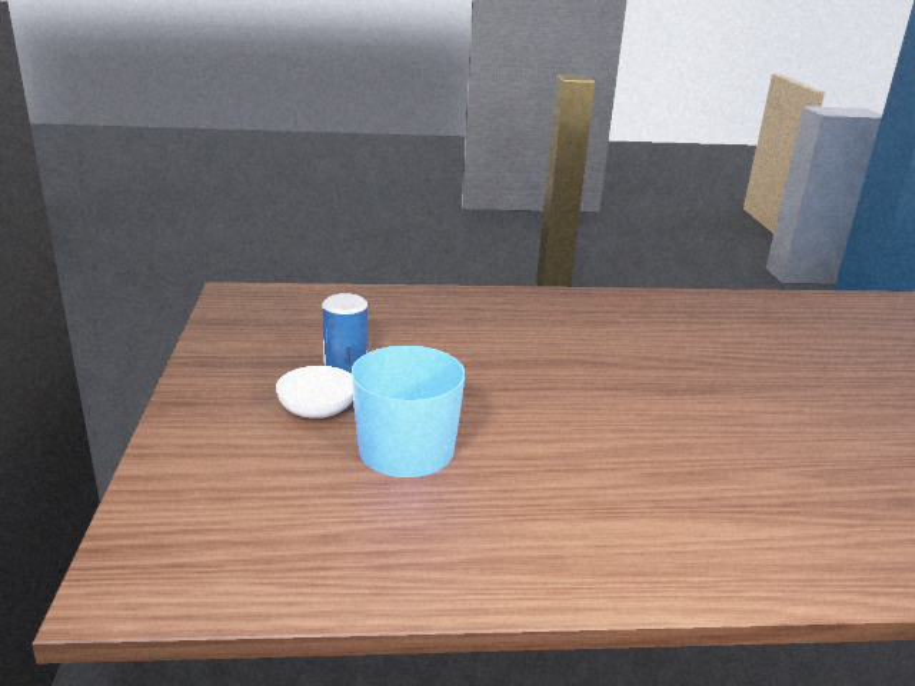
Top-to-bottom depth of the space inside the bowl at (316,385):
1.4 in
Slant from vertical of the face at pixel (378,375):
4 degrees
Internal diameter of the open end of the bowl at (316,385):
4.3 in
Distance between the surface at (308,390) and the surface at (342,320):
4.5 in
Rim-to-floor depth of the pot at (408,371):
4.6 in
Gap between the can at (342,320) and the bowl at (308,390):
0.7 in
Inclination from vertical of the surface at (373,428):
5 degrees
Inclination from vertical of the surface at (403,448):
5 degrees
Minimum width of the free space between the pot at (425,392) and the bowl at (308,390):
1.5 in
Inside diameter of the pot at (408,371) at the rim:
5.5 in
